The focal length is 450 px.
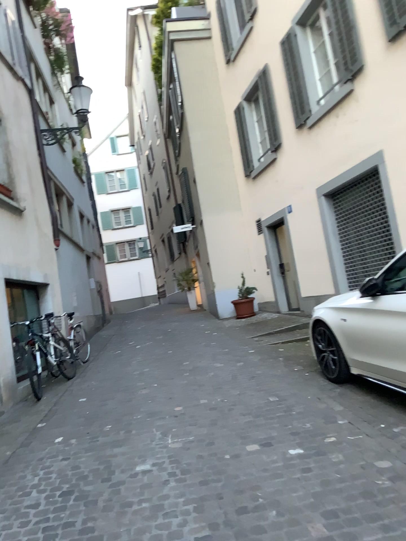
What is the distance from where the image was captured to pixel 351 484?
261 centimetres

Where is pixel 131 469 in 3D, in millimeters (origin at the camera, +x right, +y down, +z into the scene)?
(-506, 1459, 3193)

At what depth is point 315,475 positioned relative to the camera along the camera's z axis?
276 cm

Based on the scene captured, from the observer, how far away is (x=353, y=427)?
340 centimetres

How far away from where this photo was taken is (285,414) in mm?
3873

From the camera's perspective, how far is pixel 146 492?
2.83 metres

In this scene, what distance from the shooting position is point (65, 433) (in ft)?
13.6

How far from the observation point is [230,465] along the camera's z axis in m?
3.05

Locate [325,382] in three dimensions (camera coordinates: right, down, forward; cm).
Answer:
(126, 121, 458)

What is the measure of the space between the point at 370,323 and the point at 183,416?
1.88 meters

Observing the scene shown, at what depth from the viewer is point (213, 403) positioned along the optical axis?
4445mm

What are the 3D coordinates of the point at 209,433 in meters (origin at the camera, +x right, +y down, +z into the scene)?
(0.06, 1.39, 3.68)

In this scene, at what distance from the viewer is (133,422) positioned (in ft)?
13.8

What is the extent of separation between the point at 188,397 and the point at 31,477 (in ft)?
6.09
